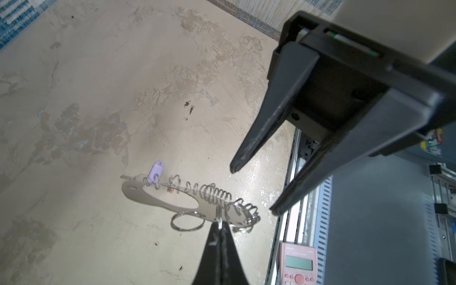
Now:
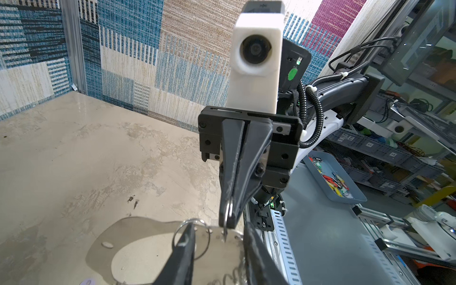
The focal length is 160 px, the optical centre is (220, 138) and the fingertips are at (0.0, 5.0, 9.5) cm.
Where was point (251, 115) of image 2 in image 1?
[400, 70]
